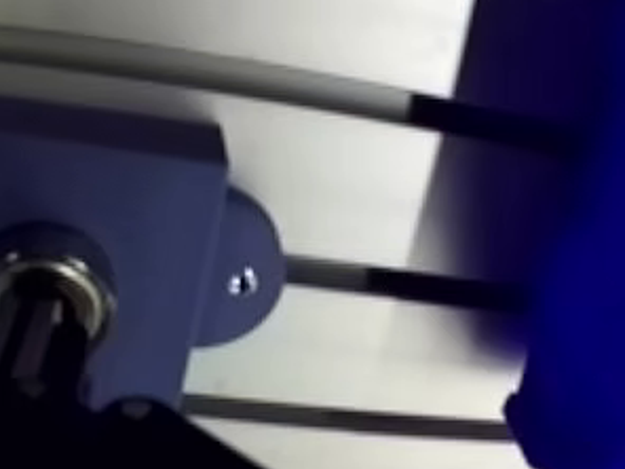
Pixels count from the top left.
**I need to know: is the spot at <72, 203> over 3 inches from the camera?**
yes

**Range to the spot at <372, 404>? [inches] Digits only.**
9.7

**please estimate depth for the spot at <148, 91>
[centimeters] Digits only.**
19.0

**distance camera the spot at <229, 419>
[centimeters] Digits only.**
24.1

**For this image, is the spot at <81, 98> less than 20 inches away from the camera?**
yes

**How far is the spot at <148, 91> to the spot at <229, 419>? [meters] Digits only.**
0.105

